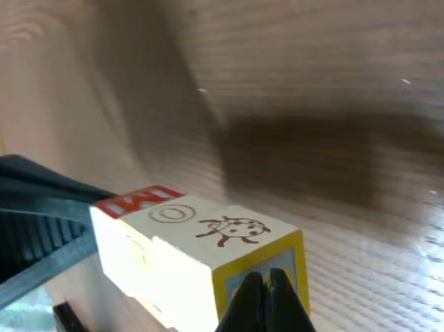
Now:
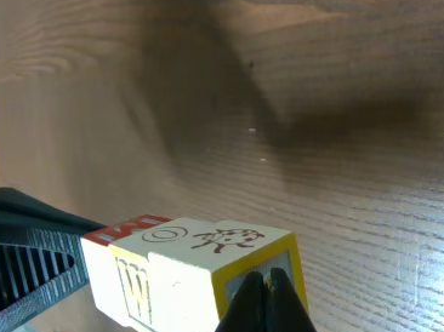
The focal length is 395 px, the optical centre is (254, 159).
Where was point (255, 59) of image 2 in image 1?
[198, 6]
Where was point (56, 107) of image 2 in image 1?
[37, 75]
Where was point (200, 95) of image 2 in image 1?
[152, 52]
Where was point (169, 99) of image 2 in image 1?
[126, 60]
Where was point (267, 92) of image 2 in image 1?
[212, 44]
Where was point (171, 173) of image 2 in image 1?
[136, 142]
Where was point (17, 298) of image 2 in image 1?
moved
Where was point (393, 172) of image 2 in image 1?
[344, 134]
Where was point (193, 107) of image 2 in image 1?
[147, 67]
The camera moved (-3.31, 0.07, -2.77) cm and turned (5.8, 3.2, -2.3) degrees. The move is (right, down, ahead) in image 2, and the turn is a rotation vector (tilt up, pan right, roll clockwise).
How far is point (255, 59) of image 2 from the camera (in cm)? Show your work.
Match in image 1: (198, 6)
Lens distortion: small
Without the rotation = (198, 6) rotated by (-5.8, -3.2, 2.3) degrees = (183, 47)
Parallax in x = 183 - 255 = -72 px
Pixels from centre = 183 - 254 = -71 px
Depth = (focal length × move right - pixels from centre × move ahead) / parallax = (395 × (-3.31) - (-71) × (-2.77)) / (-72) = (-1307.45 - 196.67) / (-72) = -1504.12 / (-72) = 20.9 cm
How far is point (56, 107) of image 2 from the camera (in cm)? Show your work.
Match in image 1: (37, 75)
Lens distortion: small
Without the rotation = (37, 75) rotated by (-5.8, -3.2, 2.3) degrees = (14, 105)
Parallax in x = 14 - 56 = -42 px
Pixels from centre = 14 - 254 = -240 px
Depth = (focal length × move right - pixels from centre × move ahead) / parallax = (395 × (-3.31) - (-240) × (-2.77)) / (-42) = (-1307.45 - 664.8) / (-42) = -1972.25 / (-42) = 47.0 cm
